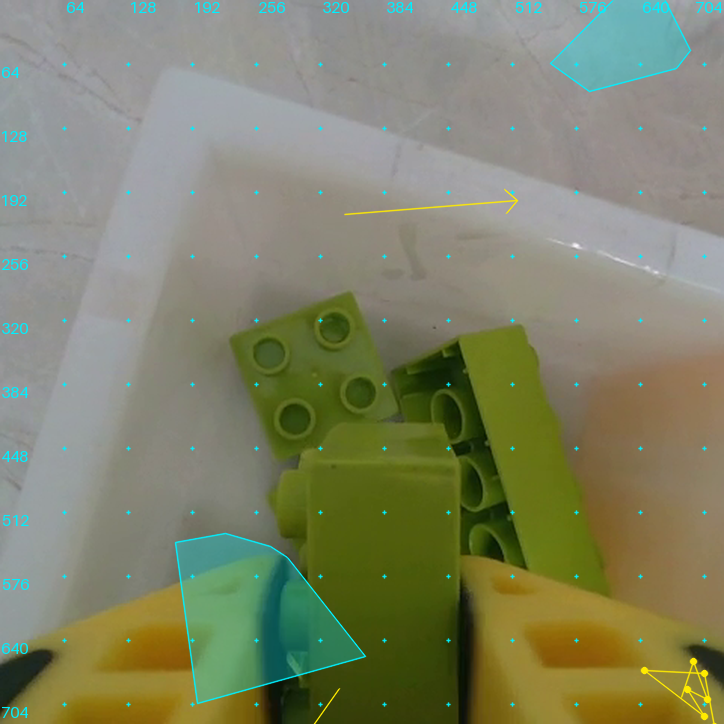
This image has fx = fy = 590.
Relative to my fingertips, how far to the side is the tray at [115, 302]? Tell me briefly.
For the tray at [115, 302]: 0.035 m left.

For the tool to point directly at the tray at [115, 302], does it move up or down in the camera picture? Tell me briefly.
Go up to aim at the tray at [115, 302].

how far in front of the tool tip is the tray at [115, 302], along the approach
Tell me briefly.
Roughly 0.009 m.

